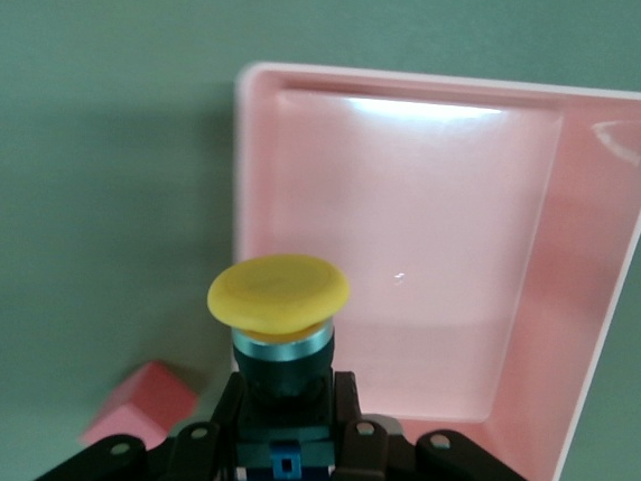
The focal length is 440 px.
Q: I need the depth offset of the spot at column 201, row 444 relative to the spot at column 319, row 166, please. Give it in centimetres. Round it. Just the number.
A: -23
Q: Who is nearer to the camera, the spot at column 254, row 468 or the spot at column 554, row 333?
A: spot at column 254, row 468
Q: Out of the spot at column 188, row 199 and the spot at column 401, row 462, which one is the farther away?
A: spot at column 188, row 199
